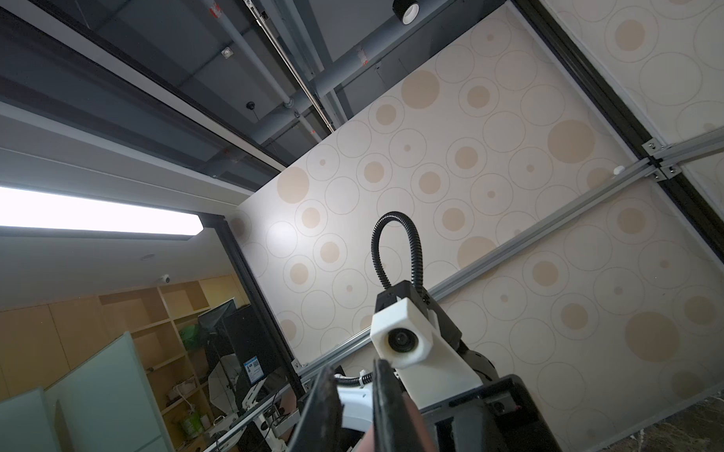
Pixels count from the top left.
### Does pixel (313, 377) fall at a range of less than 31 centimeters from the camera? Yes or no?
No

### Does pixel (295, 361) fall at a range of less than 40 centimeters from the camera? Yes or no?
No

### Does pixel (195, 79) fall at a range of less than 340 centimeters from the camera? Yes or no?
Yes

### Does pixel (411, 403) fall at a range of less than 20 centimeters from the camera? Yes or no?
Yes

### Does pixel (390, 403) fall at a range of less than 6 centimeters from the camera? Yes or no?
No

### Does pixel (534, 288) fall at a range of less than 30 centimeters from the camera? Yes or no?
No

